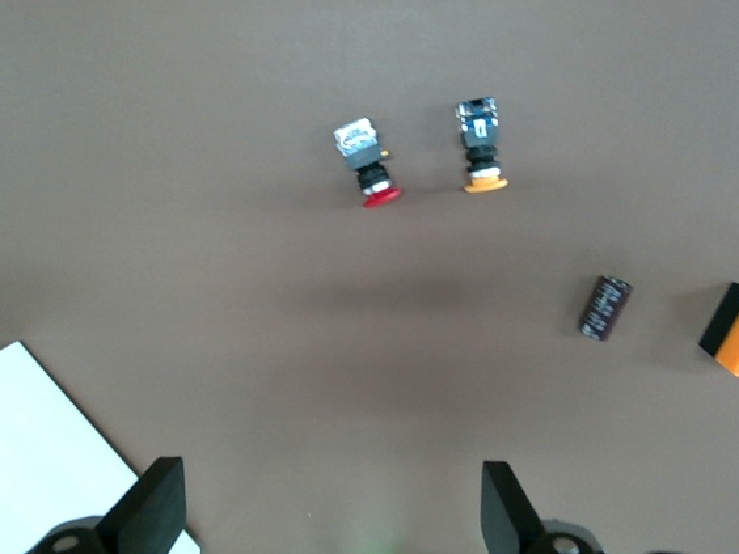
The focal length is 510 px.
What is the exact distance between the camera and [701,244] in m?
0.504

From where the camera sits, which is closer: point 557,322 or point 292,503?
point 557,322

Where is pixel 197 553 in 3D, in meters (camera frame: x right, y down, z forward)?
(-0.226, 0.363, 0.653)

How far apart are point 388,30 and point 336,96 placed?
7.4cm

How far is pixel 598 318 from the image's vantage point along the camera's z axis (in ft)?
1.674

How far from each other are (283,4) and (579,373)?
47.9cm

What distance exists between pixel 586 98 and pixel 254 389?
46.0cm

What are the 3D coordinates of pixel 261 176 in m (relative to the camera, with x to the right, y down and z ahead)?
(-0.107, -0.100, 0.505)

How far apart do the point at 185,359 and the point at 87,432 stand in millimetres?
155

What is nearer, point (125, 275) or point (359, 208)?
point (359, 208)

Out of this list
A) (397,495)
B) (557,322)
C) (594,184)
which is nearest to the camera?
(594,184)

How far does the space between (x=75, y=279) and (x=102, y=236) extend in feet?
0.207

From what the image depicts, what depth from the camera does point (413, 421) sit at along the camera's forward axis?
58.7 cm

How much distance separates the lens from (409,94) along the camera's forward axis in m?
0.474

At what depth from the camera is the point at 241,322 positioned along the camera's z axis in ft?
1.832

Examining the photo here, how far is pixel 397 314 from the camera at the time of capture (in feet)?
1.792

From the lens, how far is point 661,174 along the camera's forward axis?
0.485 meters

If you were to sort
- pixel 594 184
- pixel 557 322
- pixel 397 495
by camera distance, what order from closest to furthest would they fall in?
pixel 594 184
pixel 557 322
pixel 397 495

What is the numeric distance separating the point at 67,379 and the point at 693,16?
743 mm

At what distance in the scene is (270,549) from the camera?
0.663 m

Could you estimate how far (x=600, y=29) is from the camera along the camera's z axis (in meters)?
0.448

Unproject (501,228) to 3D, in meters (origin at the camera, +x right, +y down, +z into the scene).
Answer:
(0.132, -0.049, 0.510)

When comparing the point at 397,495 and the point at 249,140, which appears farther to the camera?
the point at 397,495
